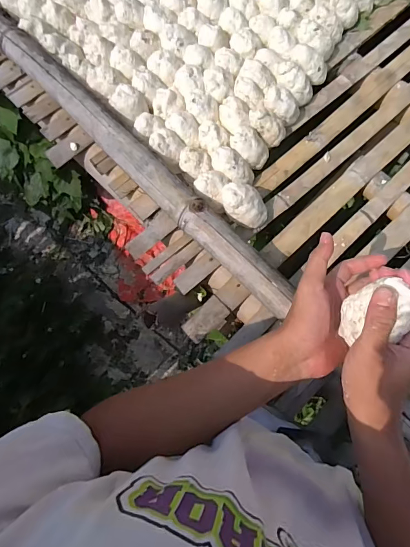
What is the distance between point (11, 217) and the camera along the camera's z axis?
1605 mm

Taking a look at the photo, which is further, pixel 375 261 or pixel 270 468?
pixel 375 261

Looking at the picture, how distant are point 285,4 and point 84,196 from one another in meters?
0.973

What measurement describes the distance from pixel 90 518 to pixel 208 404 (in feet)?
0.604

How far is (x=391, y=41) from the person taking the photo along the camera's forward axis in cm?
78.7

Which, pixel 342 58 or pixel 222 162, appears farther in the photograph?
pixel 342 58

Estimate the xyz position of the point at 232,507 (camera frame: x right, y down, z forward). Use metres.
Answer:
(0.018, 0.139, 0.238)

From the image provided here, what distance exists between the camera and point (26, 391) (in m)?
1.111

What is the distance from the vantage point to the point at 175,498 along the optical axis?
233 millimetres

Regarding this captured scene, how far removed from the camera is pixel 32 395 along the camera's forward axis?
1125 millimetres

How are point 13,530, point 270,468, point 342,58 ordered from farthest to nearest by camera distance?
point 342,58
point 270,468
point 13,530

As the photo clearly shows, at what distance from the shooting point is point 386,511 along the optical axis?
1.102 feet

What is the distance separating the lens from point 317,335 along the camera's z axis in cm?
36.7

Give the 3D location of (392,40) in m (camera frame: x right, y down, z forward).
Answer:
(0.438, -0.544, 0.787)

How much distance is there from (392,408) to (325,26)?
0.782 metres

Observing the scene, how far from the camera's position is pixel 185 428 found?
1.251 feet

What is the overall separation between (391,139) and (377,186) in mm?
116

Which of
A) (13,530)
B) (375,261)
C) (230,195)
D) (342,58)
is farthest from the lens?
(342,58)

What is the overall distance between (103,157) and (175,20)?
34.9cm

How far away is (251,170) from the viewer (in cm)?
69.6

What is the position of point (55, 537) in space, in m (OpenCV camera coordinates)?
(-0.072, 0.126, 0.199)

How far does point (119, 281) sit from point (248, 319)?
3.049ft

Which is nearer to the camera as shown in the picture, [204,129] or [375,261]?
[375,261]
